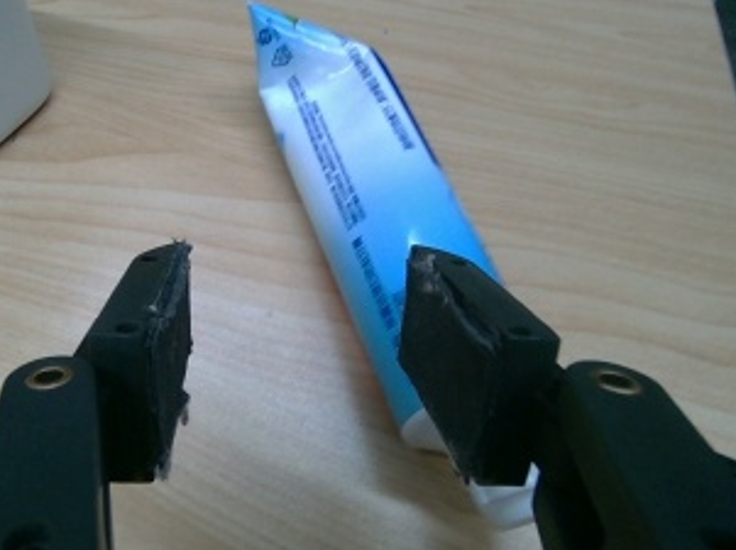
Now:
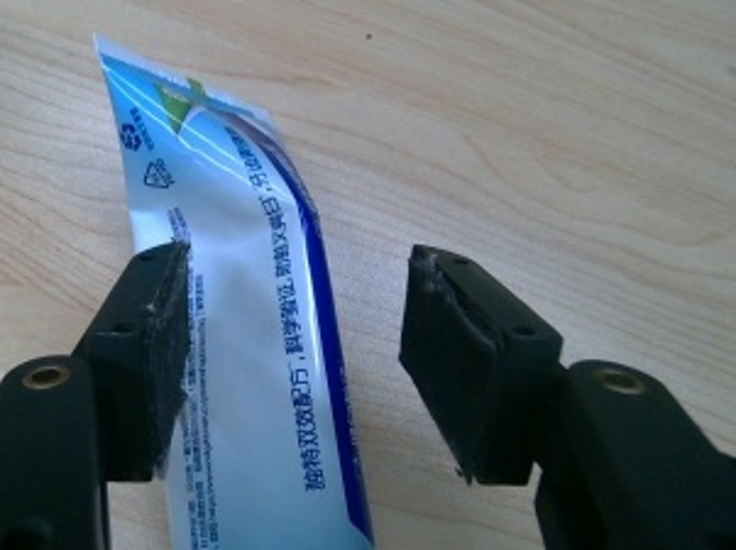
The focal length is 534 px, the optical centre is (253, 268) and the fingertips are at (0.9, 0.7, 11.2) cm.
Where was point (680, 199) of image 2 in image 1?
[607, 89]
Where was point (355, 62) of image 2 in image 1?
[380, 42]
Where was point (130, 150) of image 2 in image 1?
[264, 46]
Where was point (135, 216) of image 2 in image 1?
[265, 92]
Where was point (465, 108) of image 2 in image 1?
[454, 58]
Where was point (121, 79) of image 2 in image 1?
[259, 7]
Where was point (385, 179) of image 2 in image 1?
[412, 91]
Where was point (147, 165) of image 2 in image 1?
[275, 51]
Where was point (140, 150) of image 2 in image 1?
[271, 43]
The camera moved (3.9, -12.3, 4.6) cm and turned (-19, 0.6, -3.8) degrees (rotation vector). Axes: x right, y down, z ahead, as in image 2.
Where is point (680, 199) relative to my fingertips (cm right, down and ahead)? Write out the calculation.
Match in image 1: (607, 89)
Lens distortion: small
Without the rotation = (607, 89) rotated by (19, -0.6, 3.8) degrees = (683, -109)
Parallax in y = -109 - 199 = -308 px
Pixels from centre = -109 - 268 = -377 px
Depth = (focal length × move down - pixels from centre × move ahead) / parallax = (534 × (-12.3) - (-377) × 4.6) / (-308) = (-6568.2 - (-1734.2)) / (-308) = -4834 / (-308) = 15.7 cm
Right of the camera ≈ 12.7 cm
Down from the camera ≈ -2.1 cm
Offset = (right, down, depth) - fingertips = (12.7, -2.1, 15.7) - (0.9, 0.7, 11.2) = (11.8, -2.8, 4.5) cm
Between the fingers? no
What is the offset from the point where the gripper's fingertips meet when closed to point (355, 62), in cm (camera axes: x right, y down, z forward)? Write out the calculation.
Match in image 1: (380, 42)
Lens distortion: small
Without the rotation = (380, 42) rotated by (19, -0.6, 3.8) degrees = (428, -198)
Parallax in y = -198 - 62 = -260 px
Pixels from centre = -198 - 268 = -466 px
Depth = (focal length × move down - pixels from centre × move ahead) / parallax = (534 × (-12.3) - (-466) × 4.6) / (-260) = (-6568.2 - (-2143.6)) / (-260) = -4424.6 / (-260) = 17.0 cm
Right of the camera = (x - centre x) × depth / focal length = (355 - 253) × 17.0 / 534 = 3.2 cm
Down from the camera = (y - centre y) × depth / focal length = (62 - 268) × 17.0 / 534 = -6.6 cm
Offset = (right, down, depth) - fingertips = (3.2, -6.6, 17.0) - (0.9, 0.7, 11.2) = (2.3, -7.3, 5.8) cm
Between the fingers? no
